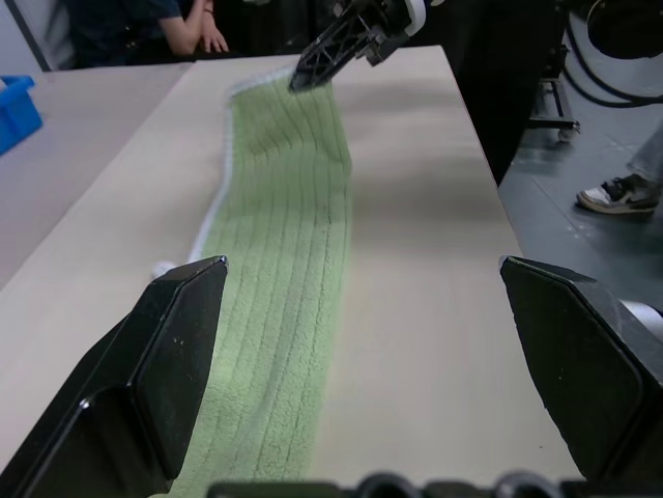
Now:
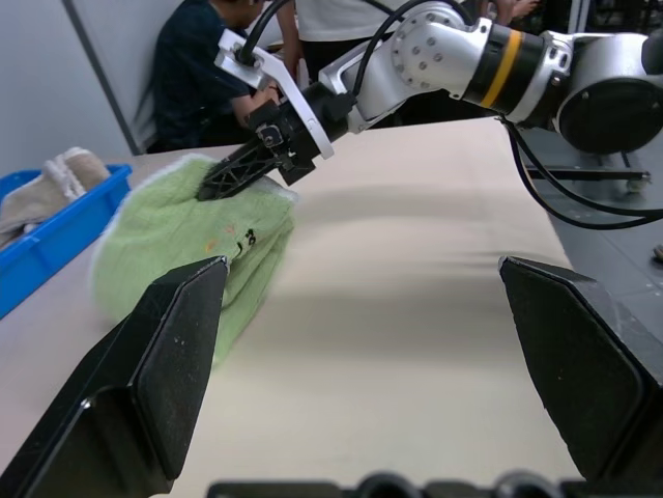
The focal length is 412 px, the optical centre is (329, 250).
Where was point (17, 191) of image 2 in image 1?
out of view
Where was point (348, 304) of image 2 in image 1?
[276, 223]
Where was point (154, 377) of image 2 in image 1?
on the gripper
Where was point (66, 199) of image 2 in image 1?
out of view
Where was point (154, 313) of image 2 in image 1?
on the gripper
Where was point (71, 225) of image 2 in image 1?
out of view
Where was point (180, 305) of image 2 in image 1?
on the gripper
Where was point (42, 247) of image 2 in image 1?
out of view
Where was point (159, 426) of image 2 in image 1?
on the gripper
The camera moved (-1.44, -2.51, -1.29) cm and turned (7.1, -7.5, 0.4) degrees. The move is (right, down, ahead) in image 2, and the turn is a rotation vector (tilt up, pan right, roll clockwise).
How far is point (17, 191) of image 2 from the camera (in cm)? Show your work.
Match in image 1: out of view, so can't triangulate
Estimated depth: about 58.8 cm
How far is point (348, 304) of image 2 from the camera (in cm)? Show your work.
Match in image 1: (276, 223)
Lens distortion: small
Without the rotation = (276, 223) rotated by (-7.1, 7.5, -0.4) degrees = (330, 274)
Disparity in y = 274 - 304 = -30 px
Pixels from centre = 274 - 250 = 24 px
Depth = (focal length * move down - pixels from centre * move ahead) / disparity = (412 * (-2.51) - 24 * (-1.29)) / (-30) = (-1034.12 - (-30.96)) / (-30) = -1003.16 / (-30) = 33.4 cm
